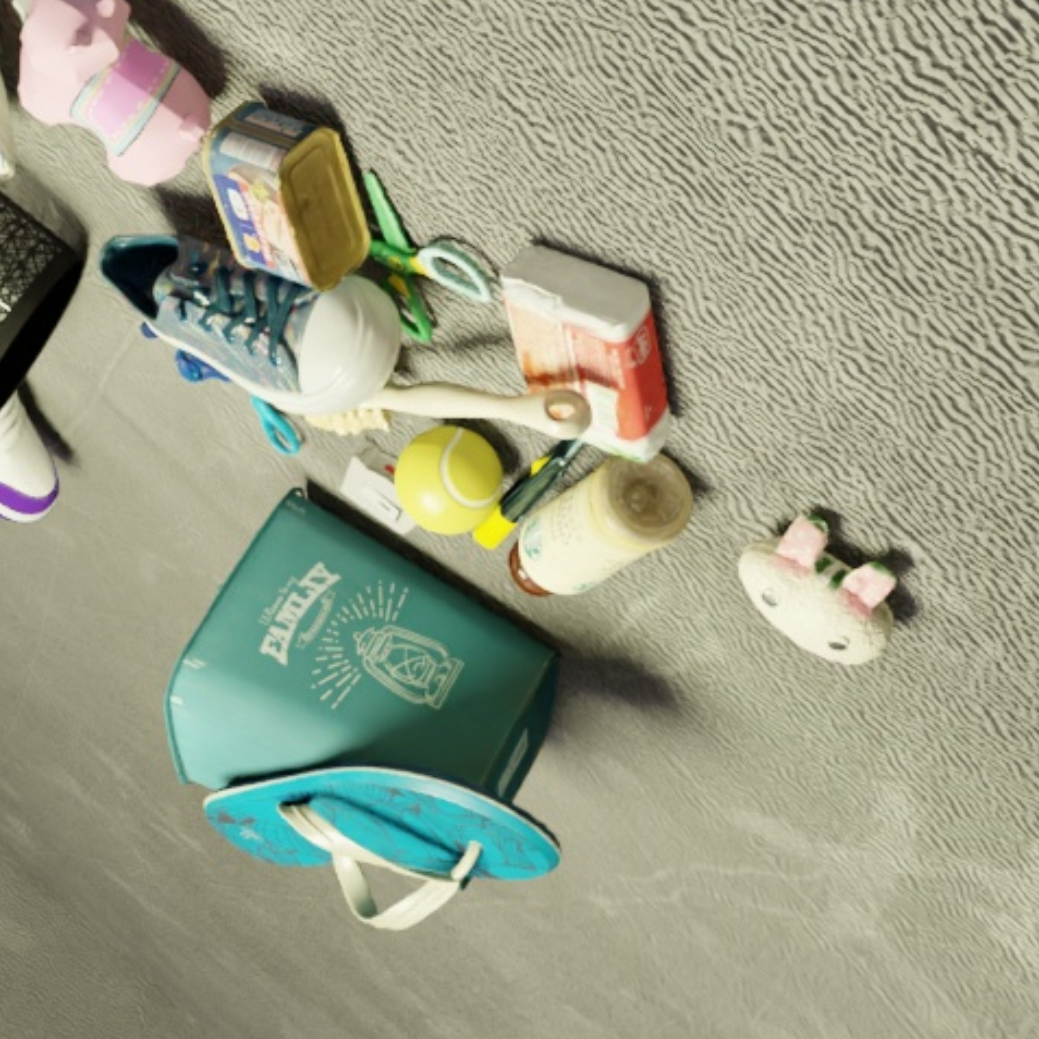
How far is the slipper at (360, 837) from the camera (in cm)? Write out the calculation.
Edge pixels: (208, 794), (541, 878)
Physical span parallel to the image plane: about 22.2 cm
Apparent span = sqrt((541 - 208)^2 + (878 - 794)^2) = 343 px
Focal length: about 2000 px
Depth = focal length * physical span / apparent span = 2000 * 22.2 / 343 = 129.4 cm
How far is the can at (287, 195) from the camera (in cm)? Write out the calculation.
Edge pixels: (287, 114), (287, 279)
Physical span parallel to the image plane: about 9.1 cm
Apparent span = 279 - 114 = 165 px
Depth = focal length * physical span / apparent span = 2000 * 9.1 / 165 = 110.3 cm
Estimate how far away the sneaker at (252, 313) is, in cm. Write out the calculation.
Edge pixels: (101, 271), (404, 340)
Physical span parallel to the image plane: about 18.2 cm
Apparent span = sqrt((404 - 101)^2 + (340 - 271)^2) = 311 px
Depth = focal length * physical span / apparent span = 2000 * 18.2 / 311 = 117.0 cm
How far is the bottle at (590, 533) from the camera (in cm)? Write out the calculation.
Edge pixels: (511, 575), (685, 473)
Physical span parallel to the image plane: about 11.6 cm
Apparent span = sqrt((685 - 511)^2 + (575 - 473)^2) = 202 px
Depth = focal length * physical span / apparent span = 2000 * 11.6 / 202 = 114.9 cm
